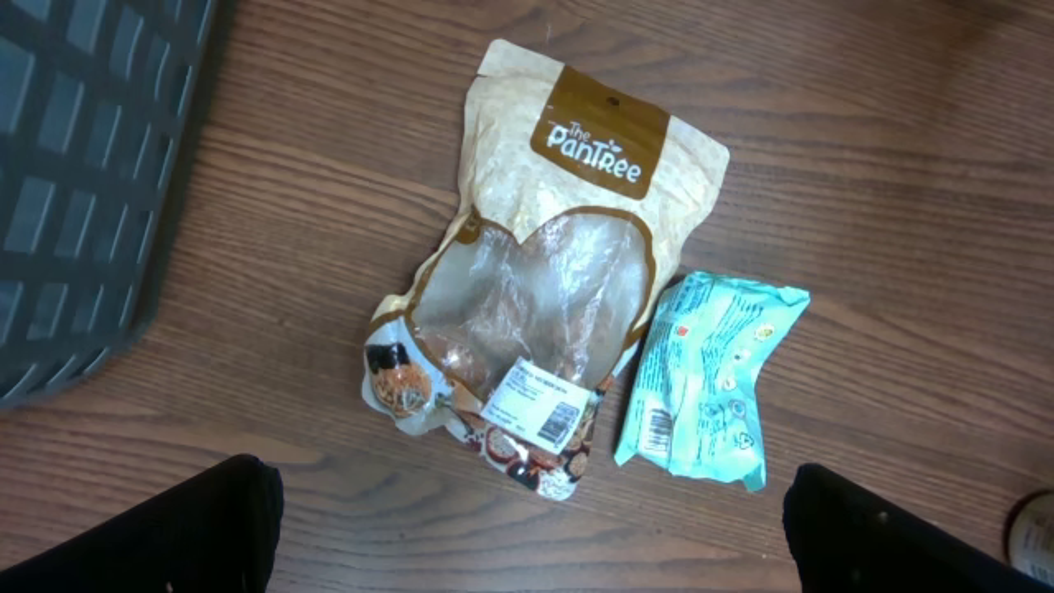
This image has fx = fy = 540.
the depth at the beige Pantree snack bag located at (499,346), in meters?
0.276 m or so.
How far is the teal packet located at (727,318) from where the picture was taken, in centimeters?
28.6 cm or so.
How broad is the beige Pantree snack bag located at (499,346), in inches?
It measures about 4.7 in.
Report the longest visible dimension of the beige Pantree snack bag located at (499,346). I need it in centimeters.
Estimated 21.1 cm.
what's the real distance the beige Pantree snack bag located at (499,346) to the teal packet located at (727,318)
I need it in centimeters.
Around 12.2 cm.
